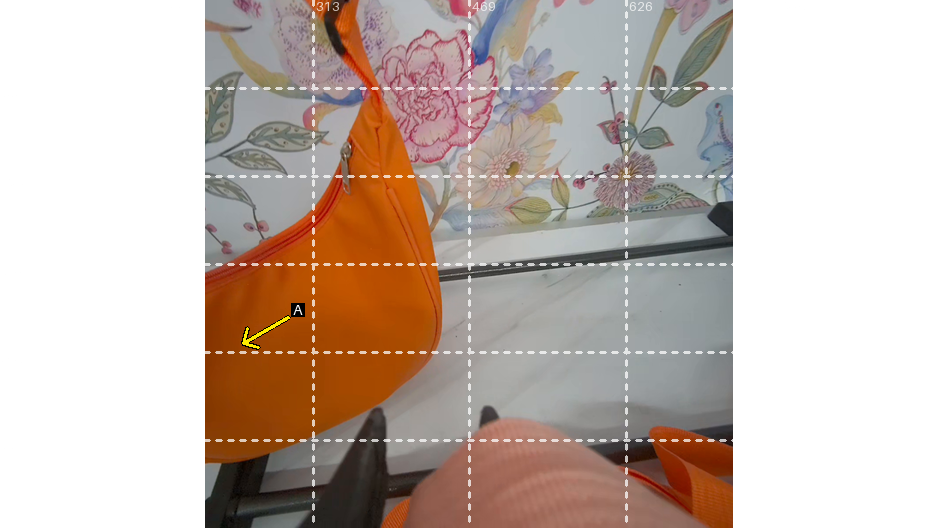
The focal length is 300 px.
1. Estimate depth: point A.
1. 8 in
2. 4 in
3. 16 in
1. 8 in
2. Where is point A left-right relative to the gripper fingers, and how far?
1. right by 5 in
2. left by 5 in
2. left by 5 in
